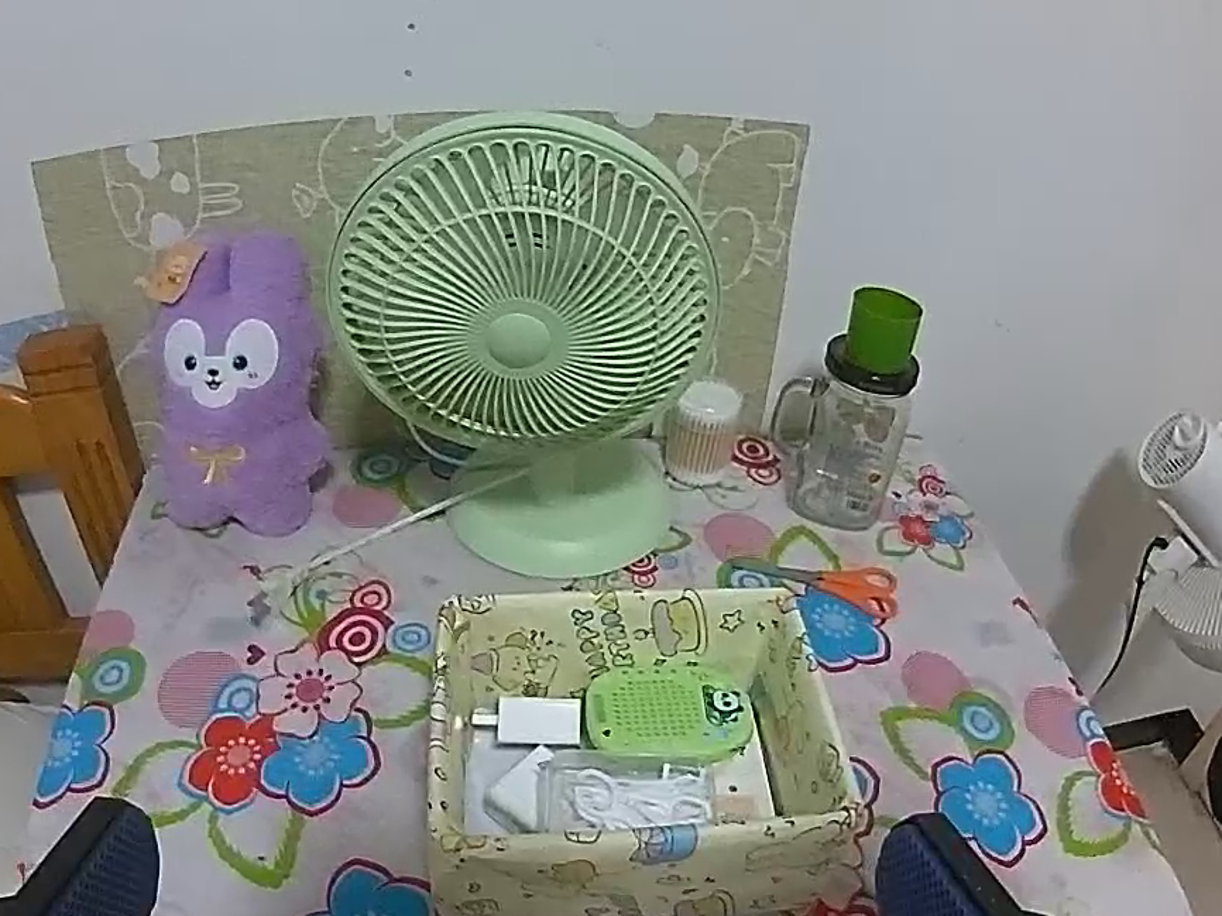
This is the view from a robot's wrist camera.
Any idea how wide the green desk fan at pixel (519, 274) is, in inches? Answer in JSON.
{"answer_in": 8.4}
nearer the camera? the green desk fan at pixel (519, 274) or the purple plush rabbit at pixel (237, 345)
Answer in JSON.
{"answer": "green desk fan"}
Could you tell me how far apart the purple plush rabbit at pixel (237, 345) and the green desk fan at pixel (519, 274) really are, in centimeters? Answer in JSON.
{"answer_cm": 26.5}
